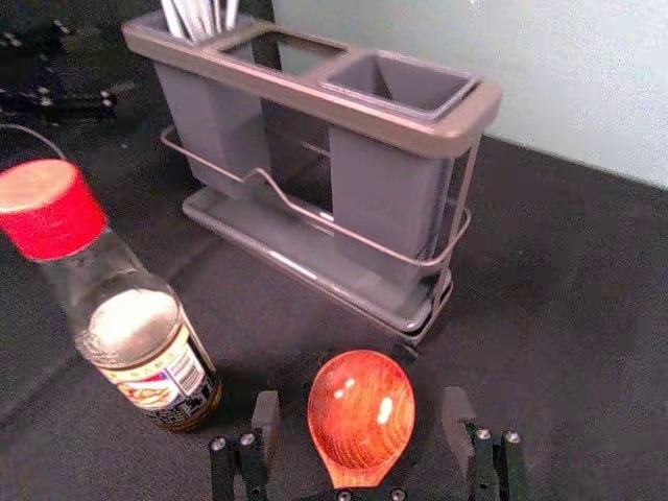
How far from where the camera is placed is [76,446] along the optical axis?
245mm

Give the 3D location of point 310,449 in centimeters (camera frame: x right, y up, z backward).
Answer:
(-1.3, -11.6, -24.1)

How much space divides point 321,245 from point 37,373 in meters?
0.218

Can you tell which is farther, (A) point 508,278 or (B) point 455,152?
(A) point 508,278

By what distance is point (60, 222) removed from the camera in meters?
0.134

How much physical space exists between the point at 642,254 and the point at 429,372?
0.694ft

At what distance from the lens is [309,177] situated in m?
0.409

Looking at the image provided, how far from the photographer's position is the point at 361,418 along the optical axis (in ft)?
0.760

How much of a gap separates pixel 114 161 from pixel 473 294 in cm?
38.9

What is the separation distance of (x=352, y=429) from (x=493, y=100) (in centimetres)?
18.5

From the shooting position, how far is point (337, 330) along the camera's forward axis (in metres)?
0.292

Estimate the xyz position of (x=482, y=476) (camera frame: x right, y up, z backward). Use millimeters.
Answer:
(46, -70, -127)

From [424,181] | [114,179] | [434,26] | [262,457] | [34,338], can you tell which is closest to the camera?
[262,457]

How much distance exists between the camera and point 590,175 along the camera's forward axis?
401 mm

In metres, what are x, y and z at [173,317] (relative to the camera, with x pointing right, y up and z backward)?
(-0.076, -0.032, -0.195)

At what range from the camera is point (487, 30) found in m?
0.661

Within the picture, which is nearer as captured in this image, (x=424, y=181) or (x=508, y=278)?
(x=424, y=181)

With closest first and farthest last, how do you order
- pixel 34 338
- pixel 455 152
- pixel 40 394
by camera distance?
pixel 455 152, pixel 40 394, pixel 34 338

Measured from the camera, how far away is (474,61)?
2.307 feet

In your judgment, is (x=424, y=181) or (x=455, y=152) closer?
(x=455, y=152)

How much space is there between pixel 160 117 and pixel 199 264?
262mm

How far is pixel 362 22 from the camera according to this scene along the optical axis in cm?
77.5

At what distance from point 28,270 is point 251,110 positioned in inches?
9.12
